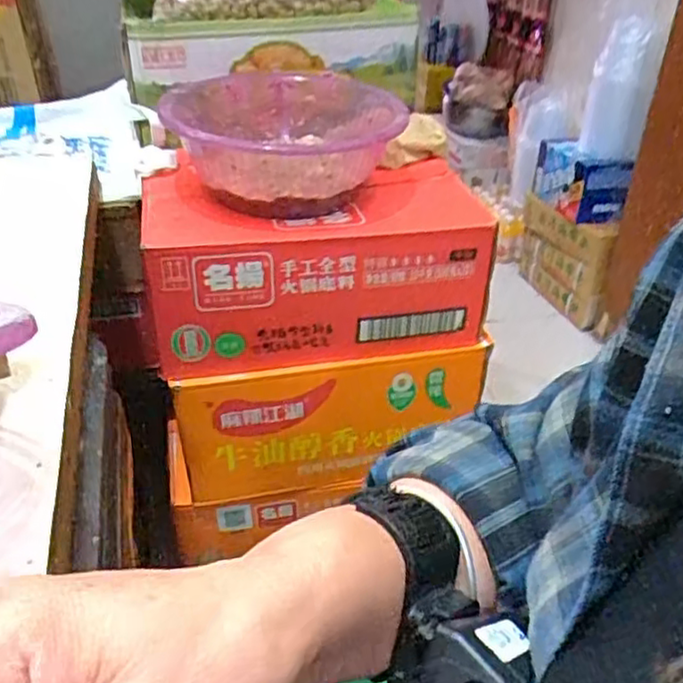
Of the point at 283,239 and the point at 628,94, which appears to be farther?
the point at 628,94

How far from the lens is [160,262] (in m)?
0.801

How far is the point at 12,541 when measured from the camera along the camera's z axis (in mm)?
357

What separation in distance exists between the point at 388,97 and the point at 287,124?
0.151 meters

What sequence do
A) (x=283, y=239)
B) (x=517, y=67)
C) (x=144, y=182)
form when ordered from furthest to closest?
(x=517, y=67), (x=144, y=182), (x=283, y=239)

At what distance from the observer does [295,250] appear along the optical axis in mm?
816

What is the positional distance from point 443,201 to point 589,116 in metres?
1.164

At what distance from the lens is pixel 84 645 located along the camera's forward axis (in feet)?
0.520

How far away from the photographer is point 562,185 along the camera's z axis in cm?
196.3

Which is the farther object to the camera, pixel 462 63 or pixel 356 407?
pixel 462 63

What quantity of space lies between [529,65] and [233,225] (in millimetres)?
1683

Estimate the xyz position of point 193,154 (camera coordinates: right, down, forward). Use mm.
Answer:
(-193, -245, 909)

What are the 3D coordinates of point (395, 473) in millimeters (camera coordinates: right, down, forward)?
(24, 60, 313)

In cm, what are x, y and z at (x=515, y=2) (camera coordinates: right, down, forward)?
(55.4, -107.9, 220.9)

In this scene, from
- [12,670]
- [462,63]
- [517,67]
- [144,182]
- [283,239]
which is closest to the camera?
[12,670]

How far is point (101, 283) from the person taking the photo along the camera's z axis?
788 mm

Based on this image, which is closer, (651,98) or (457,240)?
(457,240)

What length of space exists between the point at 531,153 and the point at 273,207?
1.701 meters

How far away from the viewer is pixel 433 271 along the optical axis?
0.863 meters

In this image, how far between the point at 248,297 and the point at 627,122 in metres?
1.411

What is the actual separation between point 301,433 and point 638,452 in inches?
30.78

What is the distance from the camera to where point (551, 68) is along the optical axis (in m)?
2.130

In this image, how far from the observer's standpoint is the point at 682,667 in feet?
0.607
